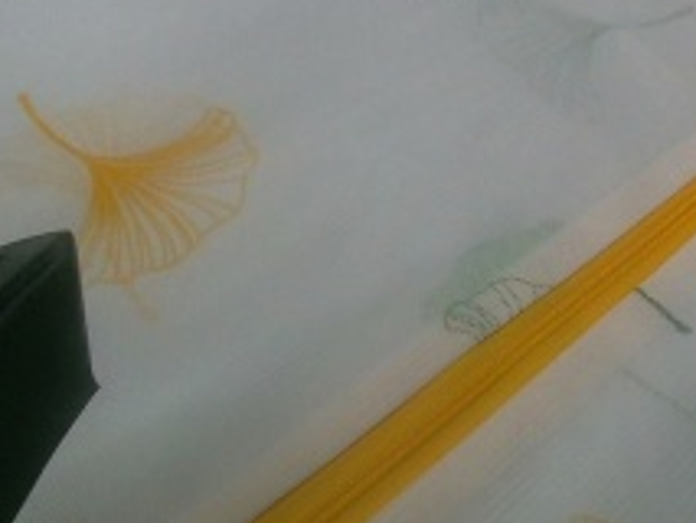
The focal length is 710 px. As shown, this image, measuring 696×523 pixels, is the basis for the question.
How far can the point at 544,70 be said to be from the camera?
18.6 centimetres

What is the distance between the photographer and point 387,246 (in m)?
0.156

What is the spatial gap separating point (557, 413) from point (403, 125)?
7.4 centimetres

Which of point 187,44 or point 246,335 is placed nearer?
point 246,335

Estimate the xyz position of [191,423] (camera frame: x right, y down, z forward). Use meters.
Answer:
(-0.030, 0.030, 0.136)

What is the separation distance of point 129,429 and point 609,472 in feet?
0.302

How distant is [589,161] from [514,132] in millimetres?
20

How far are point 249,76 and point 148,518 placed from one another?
103 mm

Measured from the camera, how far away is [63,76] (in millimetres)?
170

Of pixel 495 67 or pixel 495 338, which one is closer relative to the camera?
pixel 495 338

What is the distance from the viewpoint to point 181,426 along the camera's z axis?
13.5 centimetres

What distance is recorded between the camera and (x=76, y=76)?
0.557 feet

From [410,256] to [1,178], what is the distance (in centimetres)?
9.2

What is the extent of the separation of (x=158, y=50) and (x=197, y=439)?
9.8 centimetres

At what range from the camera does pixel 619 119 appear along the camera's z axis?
0.181 meters

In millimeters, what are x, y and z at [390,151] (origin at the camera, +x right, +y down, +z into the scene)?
(10, -26, 167)

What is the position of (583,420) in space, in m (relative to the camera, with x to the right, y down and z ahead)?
(0.047, 0.031, 0.144)

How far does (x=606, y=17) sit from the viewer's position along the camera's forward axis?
19.9cm

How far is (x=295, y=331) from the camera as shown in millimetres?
145

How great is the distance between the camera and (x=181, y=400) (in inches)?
5.41

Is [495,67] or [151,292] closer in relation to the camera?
[151,292]
